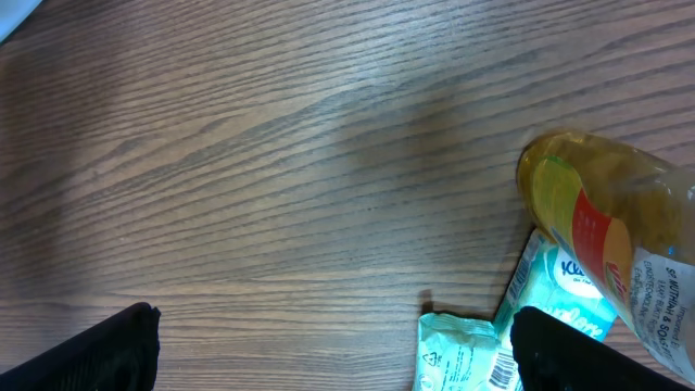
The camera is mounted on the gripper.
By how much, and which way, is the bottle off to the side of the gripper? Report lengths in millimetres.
right by 87
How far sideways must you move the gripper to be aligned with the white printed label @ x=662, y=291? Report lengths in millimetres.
right by 81
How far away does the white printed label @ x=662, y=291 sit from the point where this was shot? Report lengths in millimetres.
88
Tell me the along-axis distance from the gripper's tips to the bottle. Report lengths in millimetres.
32
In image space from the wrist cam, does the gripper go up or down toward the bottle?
up
